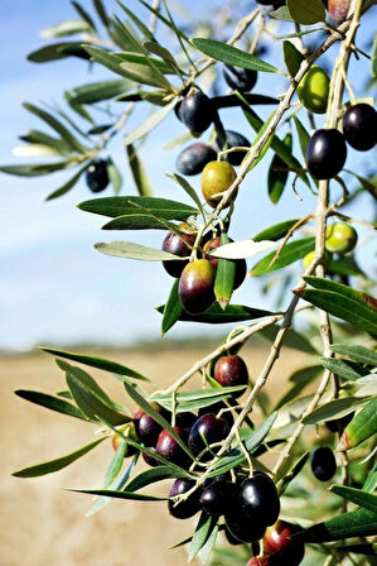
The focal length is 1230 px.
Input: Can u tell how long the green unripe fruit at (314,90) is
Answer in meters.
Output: Tip to tip, the green unripe fruit at (314,90) measures about 0.022 meters.
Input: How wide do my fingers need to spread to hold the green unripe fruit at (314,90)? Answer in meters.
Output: The breadth of the green unripe fruit at (314,90) is about 0.014 meters.
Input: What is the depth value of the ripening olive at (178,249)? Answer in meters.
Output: The ripening olive at (178,249) sits 0.501 meters from the camera.
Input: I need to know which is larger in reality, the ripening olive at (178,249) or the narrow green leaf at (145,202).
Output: Of the ripening olive at (178,249) and the narrow green leaf at (145,202), the bigger one in real life is the narrow green leaf.
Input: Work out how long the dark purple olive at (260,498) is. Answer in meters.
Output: A ruler laid along the dark purple olive at (260,498) would read about 0.020 meters.
